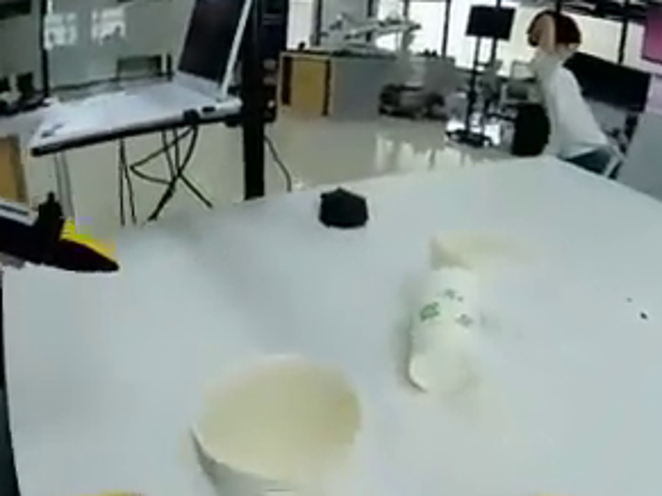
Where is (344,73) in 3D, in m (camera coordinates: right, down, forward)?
(0.145, -1.871, 4.911)

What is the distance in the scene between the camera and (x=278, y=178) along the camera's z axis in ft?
10.948

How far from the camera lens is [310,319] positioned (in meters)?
0.437

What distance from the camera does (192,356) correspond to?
0.379 m

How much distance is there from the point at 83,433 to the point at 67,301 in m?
0.194

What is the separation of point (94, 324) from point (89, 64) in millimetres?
6138

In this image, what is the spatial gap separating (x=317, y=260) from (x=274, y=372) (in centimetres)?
32.9

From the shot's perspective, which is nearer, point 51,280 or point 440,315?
point 440,315

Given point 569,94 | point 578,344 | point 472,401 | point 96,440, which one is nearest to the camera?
point 96,440

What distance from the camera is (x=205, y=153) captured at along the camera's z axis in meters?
3.772

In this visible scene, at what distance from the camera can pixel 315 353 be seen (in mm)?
392

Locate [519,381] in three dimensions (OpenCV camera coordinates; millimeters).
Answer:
(158, 110, 368)

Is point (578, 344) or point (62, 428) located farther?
point (578, 344)

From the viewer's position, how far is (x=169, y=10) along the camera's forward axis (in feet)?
17.670

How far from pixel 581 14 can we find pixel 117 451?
19.189 ft

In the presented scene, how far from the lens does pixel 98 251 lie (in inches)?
12.06

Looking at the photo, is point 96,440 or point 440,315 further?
point 440,315

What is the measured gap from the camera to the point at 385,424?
32.2 cm

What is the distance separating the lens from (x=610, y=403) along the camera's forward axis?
0.340m

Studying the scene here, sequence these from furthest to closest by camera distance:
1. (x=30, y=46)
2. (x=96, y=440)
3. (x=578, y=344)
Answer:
(x=30, y=46) → (x=578, y=344) → (x=96, y=440)

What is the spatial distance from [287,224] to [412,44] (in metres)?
5.184

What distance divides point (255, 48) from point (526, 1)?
537.9cm

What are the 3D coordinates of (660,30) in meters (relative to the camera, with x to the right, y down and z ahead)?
(1.905, -1.298, 2.092)
